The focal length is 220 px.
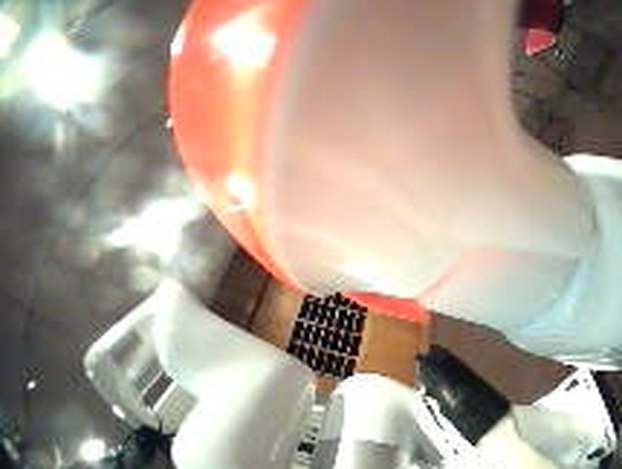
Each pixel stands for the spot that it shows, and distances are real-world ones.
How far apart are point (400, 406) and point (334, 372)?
272.3 centimetres

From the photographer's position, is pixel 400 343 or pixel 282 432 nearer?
pixel 282 432

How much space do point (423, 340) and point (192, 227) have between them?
318.2 centimetres

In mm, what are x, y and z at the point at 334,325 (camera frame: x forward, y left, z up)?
(2676, -269, -1177)

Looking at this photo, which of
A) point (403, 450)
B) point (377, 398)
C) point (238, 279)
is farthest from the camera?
point (238, 279)

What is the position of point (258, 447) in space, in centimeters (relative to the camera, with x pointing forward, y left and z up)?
(11.9, 5.1, -15.5)

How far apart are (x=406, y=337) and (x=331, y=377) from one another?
3.636 ft

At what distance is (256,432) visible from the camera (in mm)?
129

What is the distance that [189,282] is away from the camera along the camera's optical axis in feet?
8.504

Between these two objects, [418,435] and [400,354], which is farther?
[400,354]

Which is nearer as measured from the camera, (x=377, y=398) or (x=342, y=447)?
(x=342, y=447)

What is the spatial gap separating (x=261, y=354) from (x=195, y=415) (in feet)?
0.274

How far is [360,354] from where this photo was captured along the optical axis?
7.992ft

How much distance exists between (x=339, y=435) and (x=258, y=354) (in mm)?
104

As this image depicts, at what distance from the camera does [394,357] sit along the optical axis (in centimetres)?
232.8

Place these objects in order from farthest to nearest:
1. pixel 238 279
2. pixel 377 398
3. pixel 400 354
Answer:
pixel 238 279, pixel 400 354, pixel 377 398

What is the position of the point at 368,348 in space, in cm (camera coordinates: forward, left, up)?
(245.2, -68.8, -144.3)

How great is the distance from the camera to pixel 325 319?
2.734 meters

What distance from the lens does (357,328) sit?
2.605 meters

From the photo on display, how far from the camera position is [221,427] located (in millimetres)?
126

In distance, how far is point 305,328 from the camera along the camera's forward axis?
2717mm

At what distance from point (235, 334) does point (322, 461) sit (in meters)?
0.143

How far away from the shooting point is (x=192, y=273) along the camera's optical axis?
2.625 metres
